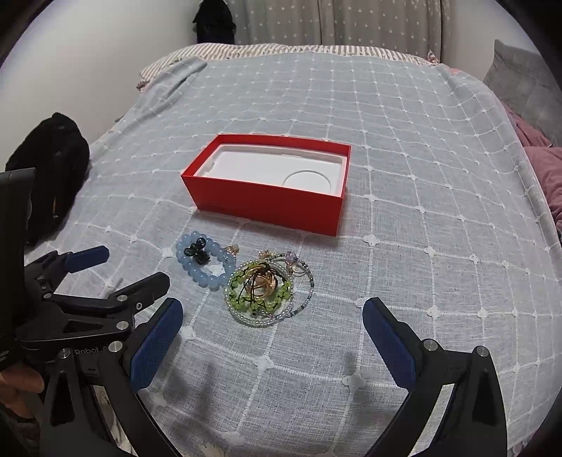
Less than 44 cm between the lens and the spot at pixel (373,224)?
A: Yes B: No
A: Yes

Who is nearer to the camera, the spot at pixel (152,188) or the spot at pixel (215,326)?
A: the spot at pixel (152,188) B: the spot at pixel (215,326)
B: the spot at pixel (215,326)

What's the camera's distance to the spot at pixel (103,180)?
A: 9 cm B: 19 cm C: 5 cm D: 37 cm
D: 37 cm

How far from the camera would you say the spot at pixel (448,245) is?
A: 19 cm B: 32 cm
A: 19 cm

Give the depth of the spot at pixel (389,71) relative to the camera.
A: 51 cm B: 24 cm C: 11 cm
A: 51 cm

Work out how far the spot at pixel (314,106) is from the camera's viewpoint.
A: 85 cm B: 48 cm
B: 48 cm

